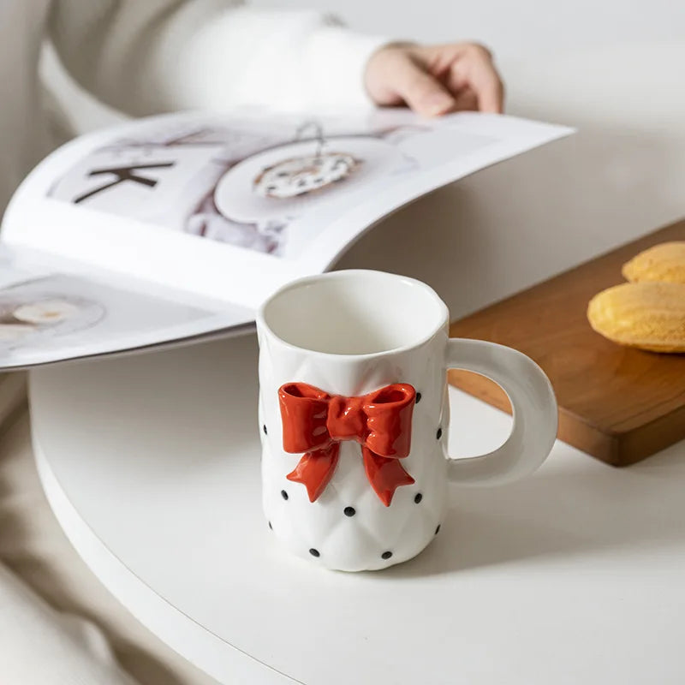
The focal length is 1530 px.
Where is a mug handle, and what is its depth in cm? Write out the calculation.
Location: (522, 407)
Edges: (500, 345), (514, 479)
Apparent size = √((514 - 500)² + (479 - 345)²) = 135 px
Real size ≈ 5.9 cm
Depth = focal length · real size / apparent size = 1530 · 5.9 / 135 = 66.9 cm
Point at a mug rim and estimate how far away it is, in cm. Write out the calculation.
Location: (349, 274)
Edges: (257, 312), (449, 313)
Apparent size = √((449 - 257)² + (313 - 312)²) = 192 px
Real size ≈ 8.2 cm
Depth = focal length · real size / apparent size = 1530 · 8.2 / 192 = 65.3 cm
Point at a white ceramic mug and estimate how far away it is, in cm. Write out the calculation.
Location: (375, 417)
Edges: (370, 568), (383, 273)
Apparent size = √((383 - 370)² + (568 - 273)²) = 295 px
Real size ≈ 12.5 cm
Depth = focal length · real size / apparent size = 1530 · 12.5 / 295 = 64.8 cm
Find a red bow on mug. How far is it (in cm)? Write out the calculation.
Location: (342, 424)
Edges: (283, 425), (410, 441)
Apparent size = √((410 - 283)² + (441 - 425)²) = 128 px
Real size ≈ 5.2 cm
Depth = focal length · real size / apparent size = 1530 · 5.2 / 128 = 62.2 cm
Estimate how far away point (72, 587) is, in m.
0.747
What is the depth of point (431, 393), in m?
0.642
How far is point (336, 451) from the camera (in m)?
0.634
